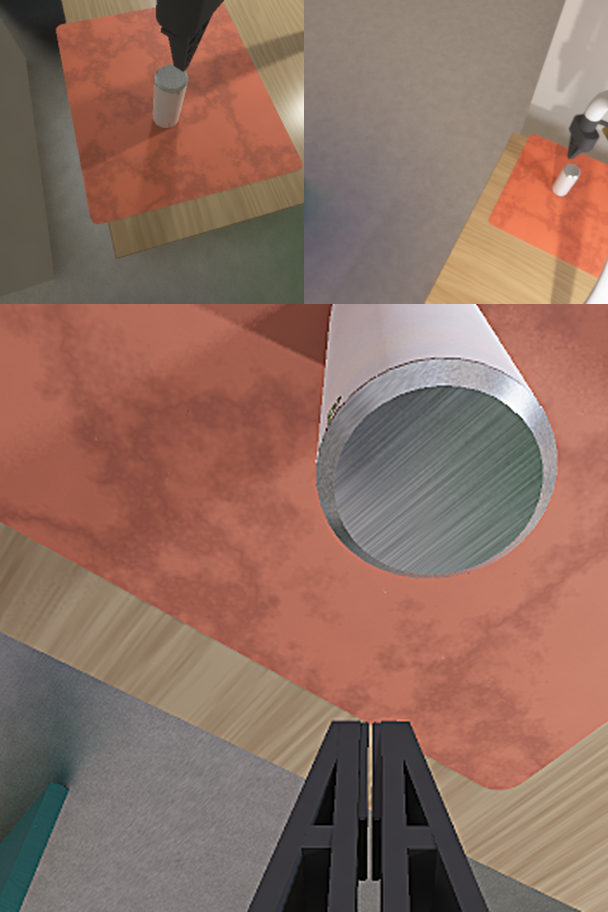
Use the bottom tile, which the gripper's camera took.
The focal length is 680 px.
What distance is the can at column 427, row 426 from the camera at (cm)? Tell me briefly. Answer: The depth is 13.6 cm.
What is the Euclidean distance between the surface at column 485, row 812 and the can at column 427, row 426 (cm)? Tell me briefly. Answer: Looks like 34.3 cm.
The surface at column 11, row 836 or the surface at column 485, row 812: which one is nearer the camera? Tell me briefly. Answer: Pretty sure it's the surface at column 485, row 812.
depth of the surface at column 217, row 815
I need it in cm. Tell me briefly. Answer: That's 166.9 cm.
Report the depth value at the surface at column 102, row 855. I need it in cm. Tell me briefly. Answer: 177.9 cm.
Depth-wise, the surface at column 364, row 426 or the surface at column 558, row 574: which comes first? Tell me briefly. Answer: The surface at column 364, row 426 is in front.
